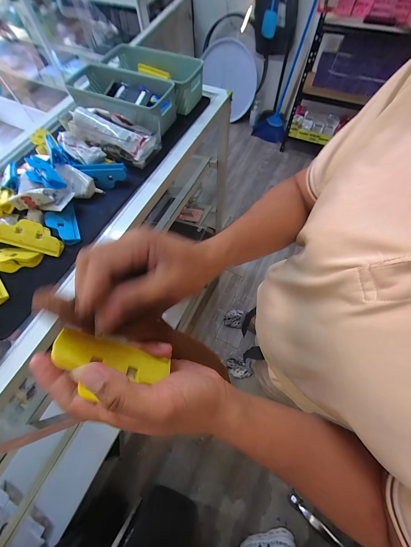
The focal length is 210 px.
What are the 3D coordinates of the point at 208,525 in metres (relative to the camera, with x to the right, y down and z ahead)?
(0.015, 1.190, 0.984)

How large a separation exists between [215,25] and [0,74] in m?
1.619

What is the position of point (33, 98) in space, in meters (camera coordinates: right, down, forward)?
(-1.156, -1.179, 1.410)

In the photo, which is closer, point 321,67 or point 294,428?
point 294,428

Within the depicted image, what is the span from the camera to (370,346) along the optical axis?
162mm

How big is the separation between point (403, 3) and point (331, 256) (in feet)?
6.330

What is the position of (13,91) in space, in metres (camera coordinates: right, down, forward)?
(-1.278, -1.212, 1.398)

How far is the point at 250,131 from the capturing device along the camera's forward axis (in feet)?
6.878

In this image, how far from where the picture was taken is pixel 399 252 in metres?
0.151

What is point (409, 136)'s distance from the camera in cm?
16.8

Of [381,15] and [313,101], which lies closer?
[381,15]

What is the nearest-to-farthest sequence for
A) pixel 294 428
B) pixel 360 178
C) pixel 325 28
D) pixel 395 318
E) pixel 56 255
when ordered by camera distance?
pixel 395 318 → pixel 360 178 → pixel 294 428 → pixel 56 255 → pixel 325 28

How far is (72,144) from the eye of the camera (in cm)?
41.7

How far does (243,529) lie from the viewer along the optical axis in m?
1.003

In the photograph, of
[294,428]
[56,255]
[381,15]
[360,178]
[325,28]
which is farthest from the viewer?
[325,28]

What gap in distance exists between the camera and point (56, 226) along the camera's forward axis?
0.367 metres

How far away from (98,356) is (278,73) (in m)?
2.698

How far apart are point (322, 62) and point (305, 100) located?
8.72 inches

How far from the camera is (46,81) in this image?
1245 mm

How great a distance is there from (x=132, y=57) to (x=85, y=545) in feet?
5.043

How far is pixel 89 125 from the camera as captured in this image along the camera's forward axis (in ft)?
1.299

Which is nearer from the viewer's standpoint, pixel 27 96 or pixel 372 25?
pixel 372 25

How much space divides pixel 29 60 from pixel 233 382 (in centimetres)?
218.8
